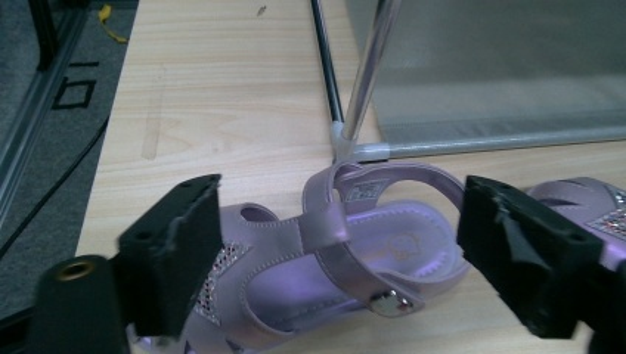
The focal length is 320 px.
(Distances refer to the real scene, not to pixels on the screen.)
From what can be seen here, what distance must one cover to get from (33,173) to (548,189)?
1170mm

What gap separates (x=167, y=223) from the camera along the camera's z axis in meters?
0.07

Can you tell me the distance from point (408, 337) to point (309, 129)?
14.3cm

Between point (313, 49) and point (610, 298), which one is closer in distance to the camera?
point (610, 298)

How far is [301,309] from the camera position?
15.3cm

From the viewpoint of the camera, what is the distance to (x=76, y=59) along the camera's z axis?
1109 mm

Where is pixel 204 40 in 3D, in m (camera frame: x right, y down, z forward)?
(-0.092, -0.116, 0.271)

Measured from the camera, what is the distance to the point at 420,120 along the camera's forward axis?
23.1cm

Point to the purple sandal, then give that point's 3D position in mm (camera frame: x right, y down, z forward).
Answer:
[347,244], at (12, 24, 114)

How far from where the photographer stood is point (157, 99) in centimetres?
23.8

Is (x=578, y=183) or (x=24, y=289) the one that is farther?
(x=24, y=289)

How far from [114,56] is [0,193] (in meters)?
0.56

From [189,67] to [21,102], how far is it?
3.707ft

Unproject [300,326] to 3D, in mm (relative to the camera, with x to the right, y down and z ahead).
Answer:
(-6, 70, 150)

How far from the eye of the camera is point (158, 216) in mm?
74

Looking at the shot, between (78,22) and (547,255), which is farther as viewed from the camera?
(78,22)

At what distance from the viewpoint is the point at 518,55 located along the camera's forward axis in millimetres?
269

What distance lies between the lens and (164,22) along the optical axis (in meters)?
0.28
